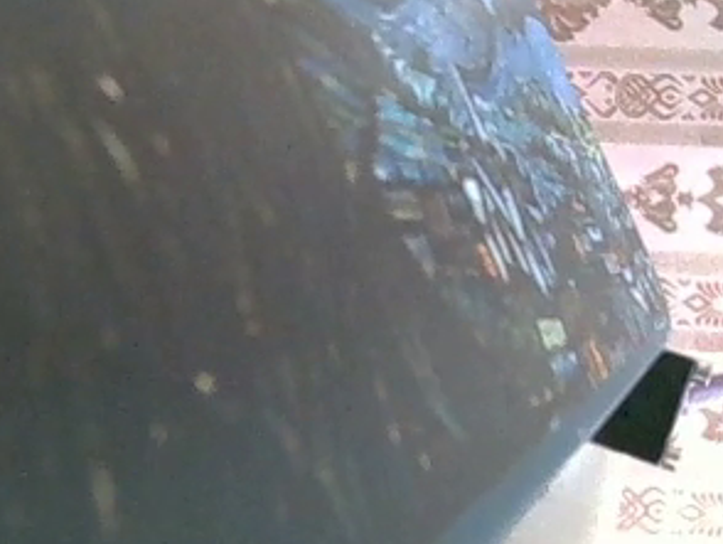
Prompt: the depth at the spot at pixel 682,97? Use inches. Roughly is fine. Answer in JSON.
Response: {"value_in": 27}

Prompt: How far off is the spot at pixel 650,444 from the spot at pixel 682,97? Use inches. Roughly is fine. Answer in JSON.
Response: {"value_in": 22}

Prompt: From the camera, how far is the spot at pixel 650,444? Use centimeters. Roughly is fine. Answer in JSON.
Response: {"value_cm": 20}

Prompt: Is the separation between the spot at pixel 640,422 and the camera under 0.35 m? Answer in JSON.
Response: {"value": true}

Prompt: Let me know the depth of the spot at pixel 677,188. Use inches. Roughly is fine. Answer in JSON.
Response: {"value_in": 27}

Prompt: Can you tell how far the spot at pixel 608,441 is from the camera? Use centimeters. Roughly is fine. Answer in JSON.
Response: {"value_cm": 20}

